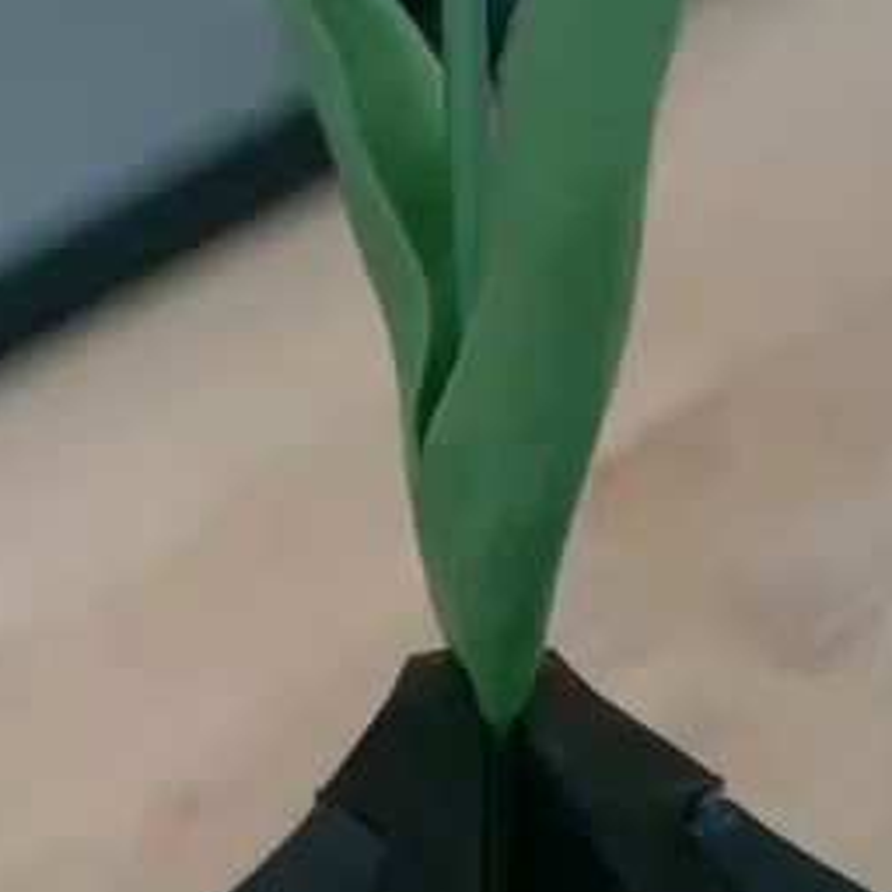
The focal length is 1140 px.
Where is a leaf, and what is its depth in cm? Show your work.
Position in the image: (519, 414)
Edges: (484, 278), (628, 309)
Apparent size = sqrt((628 - 484)^2 + (309 - 278)^2) = 147 px
Actual size: about 1.2 cm
Depth = focal length * actual size / apparent size = 1140 * 1.2 / 147 = 9.3 cm
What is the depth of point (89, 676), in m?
0.282
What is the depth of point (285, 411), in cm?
31.2
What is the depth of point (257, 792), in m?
0.275
